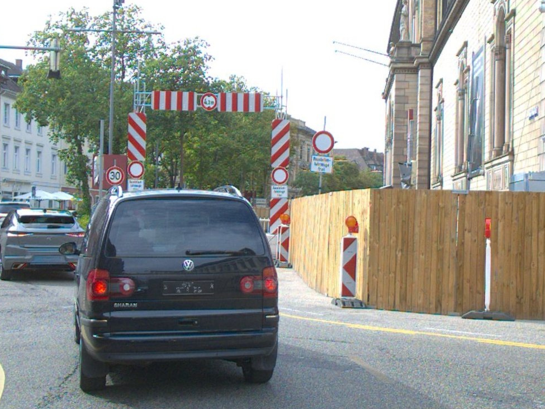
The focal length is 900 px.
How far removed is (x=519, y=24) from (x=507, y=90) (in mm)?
2039

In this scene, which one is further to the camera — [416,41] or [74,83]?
[416,41]

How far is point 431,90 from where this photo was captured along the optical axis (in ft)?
158

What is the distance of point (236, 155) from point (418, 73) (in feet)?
56.3

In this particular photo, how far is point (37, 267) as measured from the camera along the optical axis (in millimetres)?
18316

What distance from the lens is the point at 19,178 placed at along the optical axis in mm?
74225

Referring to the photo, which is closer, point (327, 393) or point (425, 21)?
point (327, 393)

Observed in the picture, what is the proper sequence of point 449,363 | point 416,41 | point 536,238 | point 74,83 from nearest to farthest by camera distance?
point 449,363 < point 536,238 < point 74,83 < point 416,41

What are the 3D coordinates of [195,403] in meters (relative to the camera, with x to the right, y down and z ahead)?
(-0.64, 1.57, 7.51)

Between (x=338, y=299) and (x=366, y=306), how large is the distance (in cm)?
57

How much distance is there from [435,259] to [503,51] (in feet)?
43.0

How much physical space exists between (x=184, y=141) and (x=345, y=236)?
3928cm

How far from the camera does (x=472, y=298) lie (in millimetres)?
14828

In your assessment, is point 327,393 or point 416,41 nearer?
point 327,393

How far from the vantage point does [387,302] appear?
50.9 feet

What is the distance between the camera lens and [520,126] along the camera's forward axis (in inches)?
902

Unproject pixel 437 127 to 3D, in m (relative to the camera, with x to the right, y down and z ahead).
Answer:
(8.23, -3.62, 44.74)

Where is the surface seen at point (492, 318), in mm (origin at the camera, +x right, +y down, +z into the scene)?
(3518, 1736, 14386)

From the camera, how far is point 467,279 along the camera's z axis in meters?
14.9

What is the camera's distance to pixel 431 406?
293 inches

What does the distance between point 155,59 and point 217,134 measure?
6058mm

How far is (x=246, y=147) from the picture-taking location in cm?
6771

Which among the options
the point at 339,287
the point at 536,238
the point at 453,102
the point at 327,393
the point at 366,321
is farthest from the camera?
the point at 453,102
